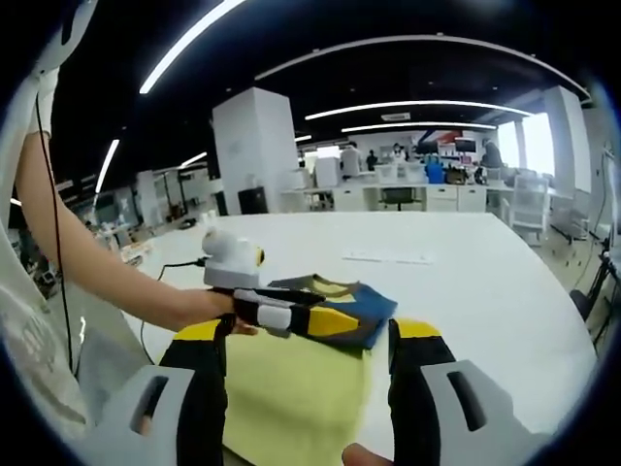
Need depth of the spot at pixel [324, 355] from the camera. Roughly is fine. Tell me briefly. 30 cm from the camera.
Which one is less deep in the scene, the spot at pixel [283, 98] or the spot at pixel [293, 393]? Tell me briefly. The spot at pixel [293, 393] is closer to the camera.
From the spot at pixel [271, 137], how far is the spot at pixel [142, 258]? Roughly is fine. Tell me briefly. The distance is about 272 cm.
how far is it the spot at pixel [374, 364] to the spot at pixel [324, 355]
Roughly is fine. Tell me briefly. That's roughly 8 cm.
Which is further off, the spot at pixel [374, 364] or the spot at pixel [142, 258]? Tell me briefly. The spot at pixel [142, 258] is the farther one.
